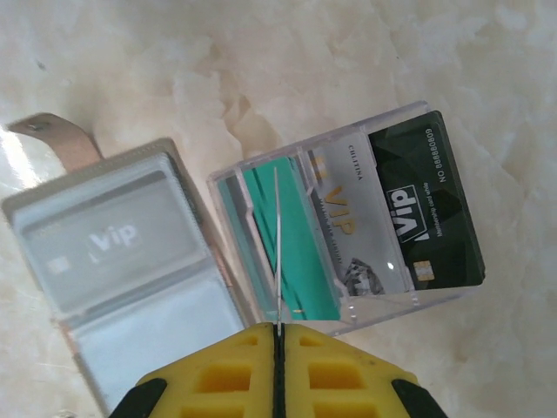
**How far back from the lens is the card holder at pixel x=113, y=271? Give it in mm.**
Approx. 201 millimetres.

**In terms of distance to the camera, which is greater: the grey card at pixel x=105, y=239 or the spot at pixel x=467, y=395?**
The spot at pixel x=467, y=395.

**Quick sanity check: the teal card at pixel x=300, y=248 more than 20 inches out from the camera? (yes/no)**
No.

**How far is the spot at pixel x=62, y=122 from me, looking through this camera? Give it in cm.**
Approx. 19.4 centimetres.

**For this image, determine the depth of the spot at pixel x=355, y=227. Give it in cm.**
Approx. 18.1 centimetres.

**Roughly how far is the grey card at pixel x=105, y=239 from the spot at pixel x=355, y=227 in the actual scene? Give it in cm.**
Approx. 14.3 centimetres.

